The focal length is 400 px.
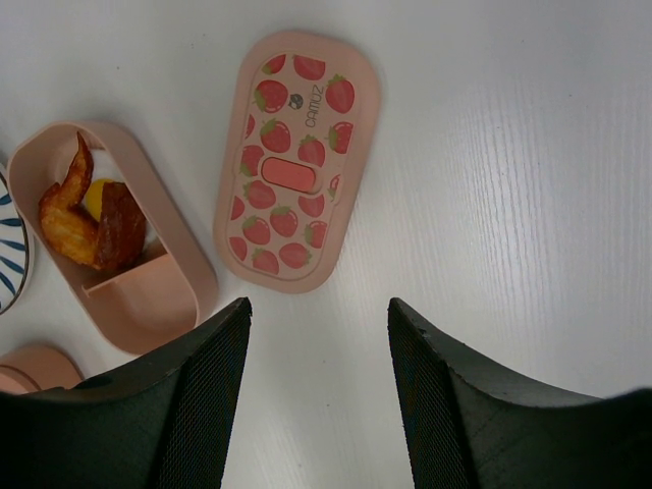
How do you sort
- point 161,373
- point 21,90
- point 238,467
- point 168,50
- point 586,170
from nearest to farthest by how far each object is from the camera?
point 161,373 < point 586,170 < point 168,50 < point 21,90 < point 238,467

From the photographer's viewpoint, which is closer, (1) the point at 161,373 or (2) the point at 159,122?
(1) the point at 161,373

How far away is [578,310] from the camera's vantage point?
0.29 metres

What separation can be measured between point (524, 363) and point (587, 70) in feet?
0.69

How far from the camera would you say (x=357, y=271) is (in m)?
0.32

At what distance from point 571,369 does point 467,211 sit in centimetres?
15.1

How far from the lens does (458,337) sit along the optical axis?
316 millimetres

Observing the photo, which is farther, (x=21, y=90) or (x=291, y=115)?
(x=21, y=90)

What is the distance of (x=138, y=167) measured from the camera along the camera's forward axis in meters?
0.30

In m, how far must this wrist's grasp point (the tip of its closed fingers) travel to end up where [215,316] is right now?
0.04

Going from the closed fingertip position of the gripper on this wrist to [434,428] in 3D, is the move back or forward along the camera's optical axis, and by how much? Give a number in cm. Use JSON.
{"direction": "back", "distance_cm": 6.2}

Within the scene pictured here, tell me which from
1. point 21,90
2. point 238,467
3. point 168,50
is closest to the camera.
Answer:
point 168,50

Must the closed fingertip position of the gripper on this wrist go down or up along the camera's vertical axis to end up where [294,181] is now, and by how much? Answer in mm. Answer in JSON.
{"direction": "up", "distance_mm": 69}

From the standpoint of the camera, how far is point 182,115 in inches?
11.95

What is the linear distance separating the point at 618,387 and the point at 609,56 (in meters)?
0.24

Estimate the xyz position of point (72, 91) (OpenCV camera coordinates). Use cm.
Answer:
(-20.2, -12.5, 31.5)

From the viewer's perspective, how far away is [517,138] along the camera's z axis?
0.868 feet

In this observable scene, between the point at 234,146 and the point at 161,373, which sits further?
the point at 234,146

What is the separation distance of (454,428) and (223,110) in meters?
0.28

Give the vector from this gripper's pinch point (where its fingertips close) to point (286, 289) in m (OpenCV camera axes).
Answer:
(-0.028, 0.014, 0.175)

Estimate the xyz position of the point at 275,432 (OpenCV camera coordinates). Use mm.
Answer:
(-48, 177, 382)

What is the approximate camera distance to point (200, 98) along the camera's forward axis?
0.30m

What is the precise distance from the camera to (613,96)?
9.73 inches

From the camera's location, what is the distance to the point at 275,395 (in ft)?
1.21

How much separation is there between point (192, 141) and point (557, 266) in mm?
288

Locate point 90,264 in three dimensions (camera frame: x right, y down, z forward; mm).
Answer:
(-193, 13, 324)

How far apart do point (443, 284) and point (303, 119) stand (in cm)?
16.1
